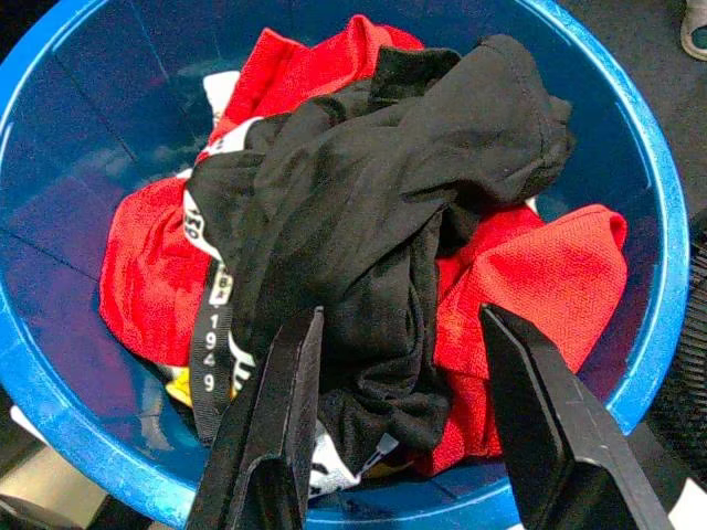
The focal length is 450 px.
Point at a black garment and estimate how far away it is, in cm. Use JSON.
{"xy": [327, 215], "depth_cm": 15.1}
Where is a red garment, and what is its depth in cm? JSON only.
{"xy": [558, 273], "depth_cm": 18.7}
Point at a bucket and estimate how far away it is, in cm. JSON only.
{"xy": [104, 105], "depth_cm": 23.5}
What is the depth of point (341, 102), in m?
0.220
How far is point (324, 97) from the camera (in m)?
0.223
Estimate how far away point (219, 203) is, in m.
0.211
